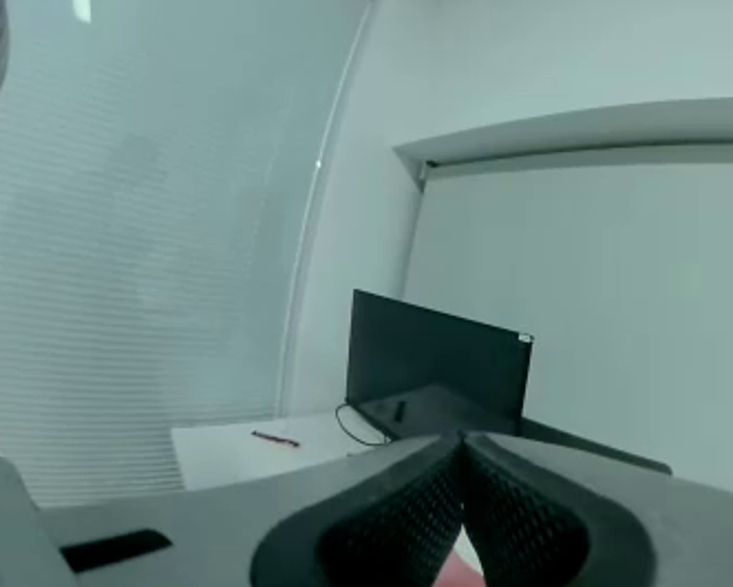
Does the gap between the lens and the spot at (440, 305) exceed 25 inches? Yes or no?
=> yes
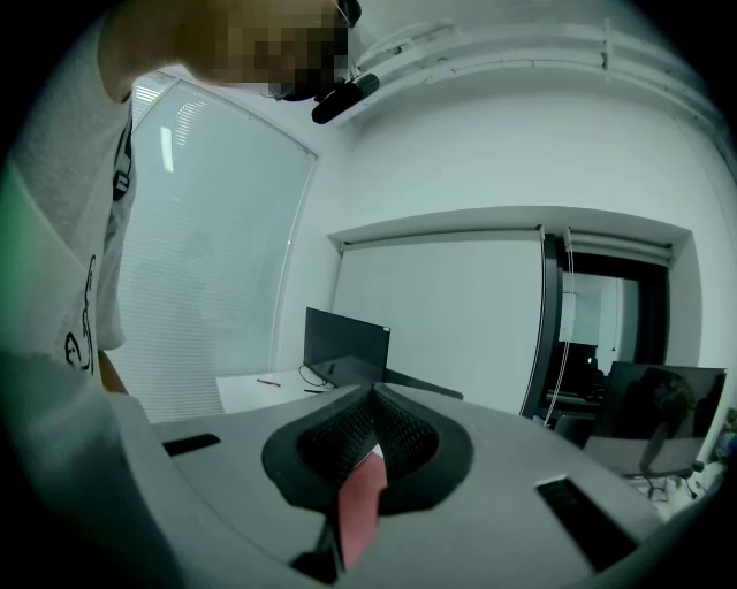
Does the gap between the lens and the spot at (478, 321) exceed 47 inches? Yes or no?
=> no
